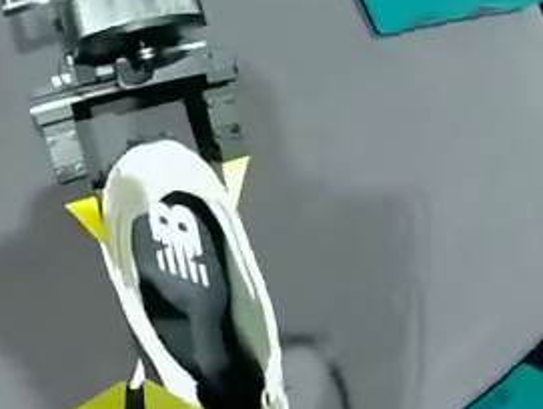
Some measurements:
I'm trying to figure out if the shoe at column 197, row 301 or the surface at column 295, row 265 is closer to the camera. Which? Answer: shoe at column 197, row 301
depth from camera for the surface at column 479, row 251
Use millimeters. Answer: 415
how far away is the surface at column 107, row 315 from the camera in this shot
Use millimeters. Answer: 288
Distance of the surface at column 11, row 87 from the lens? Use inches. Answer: 10.4
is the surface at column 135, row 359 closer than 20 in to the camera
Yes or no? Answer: yes
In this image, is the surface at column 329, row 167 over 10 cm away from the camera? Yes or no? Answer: yes
